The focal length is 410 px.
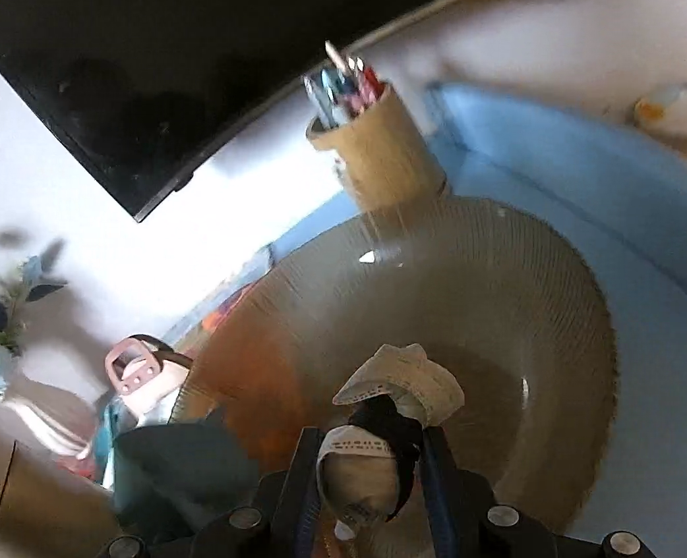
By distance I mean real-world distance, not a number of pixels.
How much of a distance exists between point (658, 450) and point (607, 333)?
78mm

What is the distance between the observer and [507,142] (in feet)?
1.129

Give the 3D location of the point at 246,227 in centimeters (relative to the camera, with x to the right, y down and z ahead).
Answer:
(-13.0, -7.1, 53.8)

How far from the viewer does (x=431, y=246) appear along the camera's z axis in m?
0.260

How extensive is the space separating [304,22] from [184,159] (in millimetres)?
177

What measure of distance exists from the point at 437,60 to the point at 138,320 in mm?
563

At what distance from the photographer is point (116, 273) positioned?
51.6cm

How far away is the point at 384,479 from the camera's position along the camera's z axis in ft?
0.306

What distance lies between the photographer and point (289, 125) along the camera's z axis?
483mm

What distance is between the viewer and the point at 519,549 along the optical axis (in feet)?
0.185

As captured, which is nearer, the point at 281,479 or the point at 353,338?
the point at 281,479

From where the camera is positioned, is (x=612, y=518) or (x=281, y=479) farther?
(x=612, y=518)

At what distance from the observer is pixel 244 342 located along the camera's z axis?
0.303 metres

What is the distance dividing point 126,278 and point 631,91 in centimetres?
89.2

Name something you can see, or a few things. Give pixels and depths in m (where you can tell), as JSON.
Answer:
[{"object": "lace-trimmed garment", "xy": [397, 389]}, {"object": "round ribbed mat", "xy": [529, 290], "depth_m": 0.191}]

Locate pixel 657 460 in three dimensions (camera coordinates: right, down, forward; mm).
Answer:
(153, 83, 139)

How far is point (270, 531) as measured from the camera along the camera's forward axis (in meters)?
0.069

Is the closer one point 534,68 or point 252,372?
point 252,372
